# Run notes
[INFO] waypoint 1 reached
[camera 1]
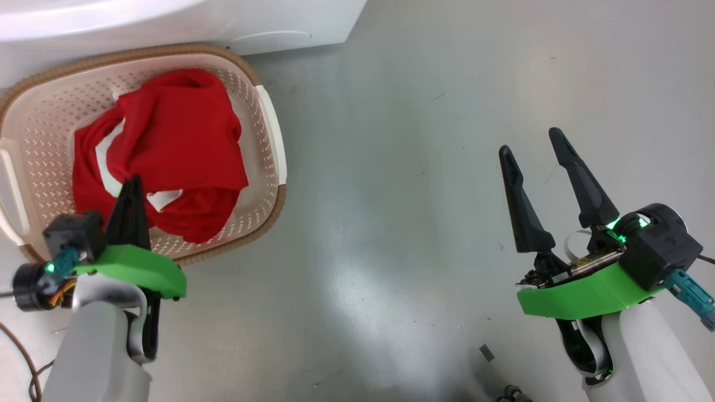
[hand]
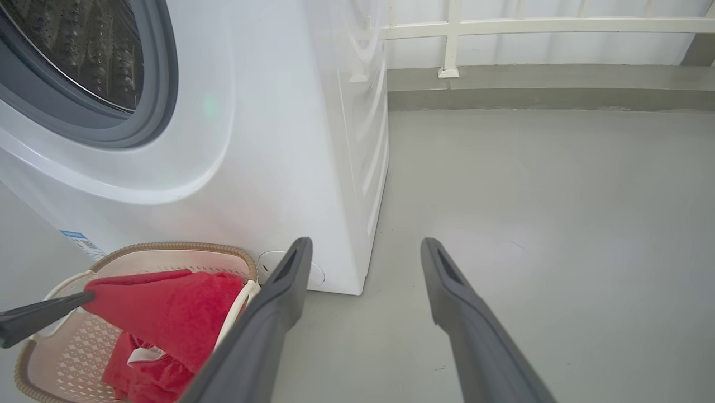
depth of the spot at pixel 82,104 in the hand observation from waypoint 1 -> 37.7 cm.
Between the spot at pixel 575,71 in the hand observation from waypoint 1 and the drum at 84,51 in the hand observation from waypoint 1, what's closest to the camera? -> The drum at 84,51 in the hand observation from waypoint 1.
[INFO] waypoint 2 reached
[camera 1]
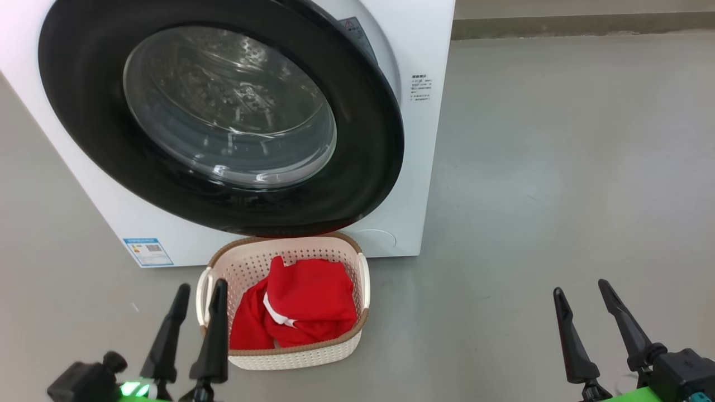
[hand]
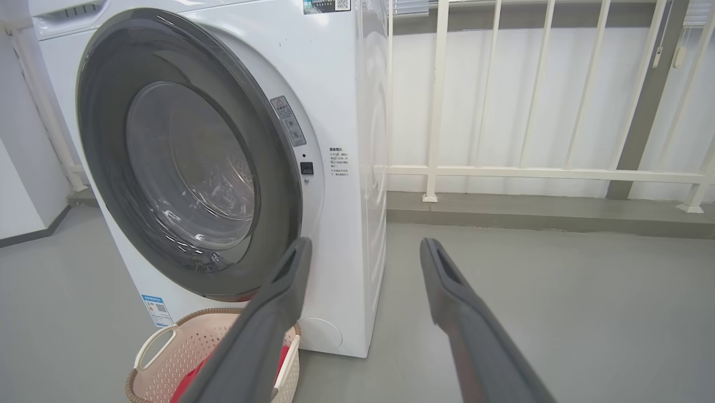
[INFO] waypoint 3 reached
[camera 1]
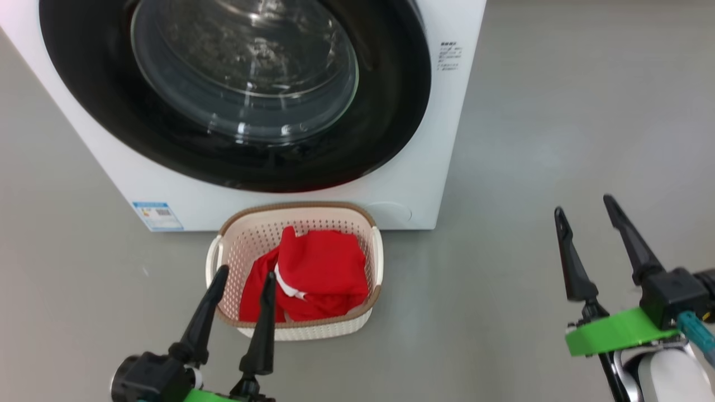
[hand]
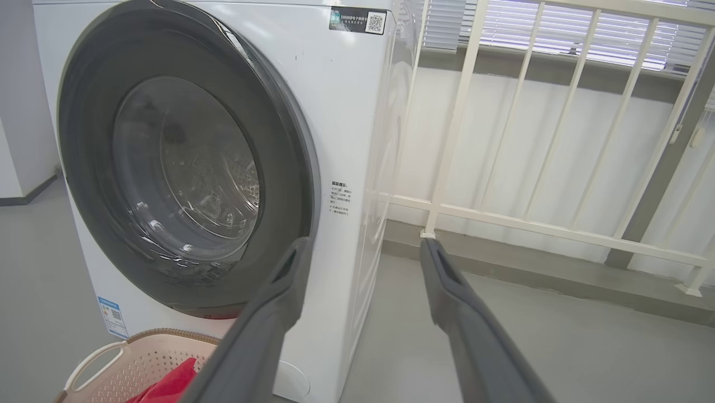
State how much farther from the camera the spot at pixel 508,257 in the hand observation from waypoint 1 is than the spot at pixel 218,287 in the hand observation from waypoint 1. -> 13.8 cm.
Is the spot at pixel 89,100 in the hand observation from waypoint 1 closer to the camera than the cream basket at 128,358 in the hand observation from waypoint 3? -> Yes.
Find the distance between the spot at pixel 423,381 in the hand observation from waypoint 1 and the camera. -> 38.8 cm.
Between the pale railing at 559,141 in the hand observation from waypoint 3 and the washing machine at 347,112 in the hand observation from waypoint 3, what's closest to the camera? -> The washing machine.
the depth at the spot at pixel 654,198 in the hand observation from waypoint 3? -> 112.8 cm.
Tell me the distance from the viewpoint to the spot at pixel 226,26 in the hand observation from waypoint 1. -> 21.8 cm.
